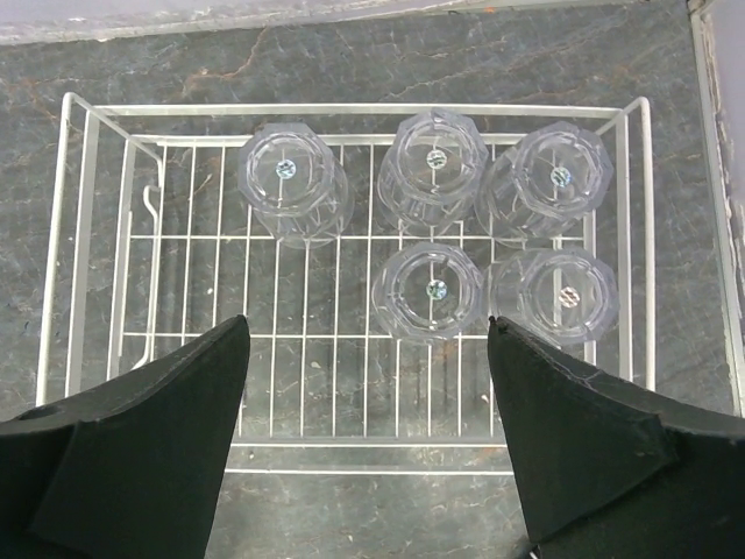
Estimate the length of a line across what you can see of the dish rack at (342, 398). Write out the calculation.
Real span ≈ 34.3 cm
Edge pixels: (345, 473), (348, 104)
Span in the image = √((348 − 345)² + (473 − 104)²) = 369 px
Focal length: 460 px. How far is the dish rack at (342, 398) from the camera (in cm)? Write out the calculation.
Depth = focal length × real span ÷ span in the image = 460 × 34.3 ÷ 369 = 42.8 cm
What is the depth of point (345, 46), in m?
0.449
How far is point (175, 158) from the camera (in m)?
0.442
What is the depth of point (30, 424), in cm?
6.7
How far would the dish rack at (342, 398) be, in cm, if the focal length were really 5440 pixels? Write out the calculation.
Depth = focal length × real span ÷ span in the image = 5440 × 34.3 ÷ 369 = 505.7 cm
